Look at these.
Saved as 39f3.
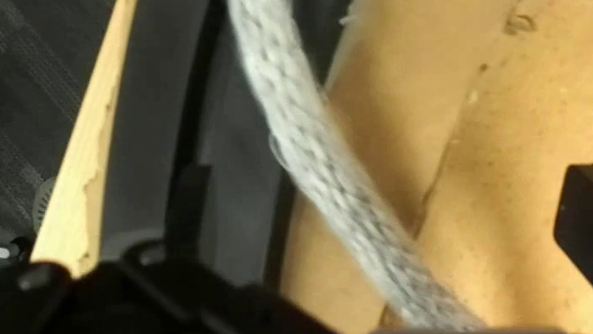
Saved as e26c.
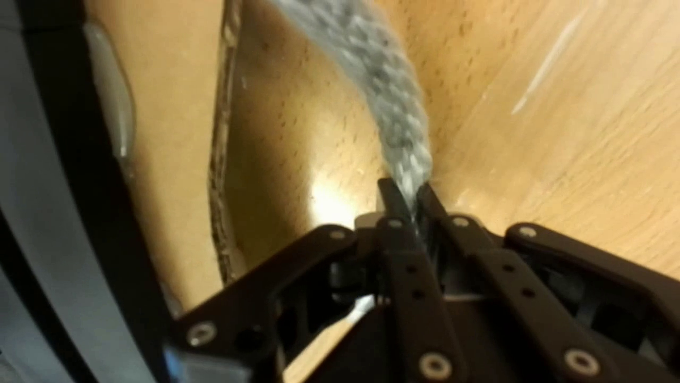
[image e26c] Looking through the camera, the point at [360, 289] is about 12.4 centimeters away.
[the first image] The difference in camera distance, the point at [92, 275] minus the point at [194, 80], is -6.9 centimeters.
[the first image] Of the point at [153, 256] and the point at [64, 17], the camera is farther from the point at [64, 17].
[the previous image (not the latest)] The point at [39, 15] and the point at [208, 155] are 119.8 centimeters apart.
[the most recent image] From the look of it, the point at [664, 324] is 8.8 centimeters from the camera.
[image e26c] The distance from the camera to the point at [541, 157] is 14.9 centimeters.
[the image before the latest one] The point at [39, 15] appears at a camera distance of 123.8 centimeters.
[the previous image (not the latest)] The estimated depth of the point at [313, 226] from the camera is 19.8 centimeters.
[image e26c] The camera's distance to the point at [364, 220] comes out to 14.5 centimeters.
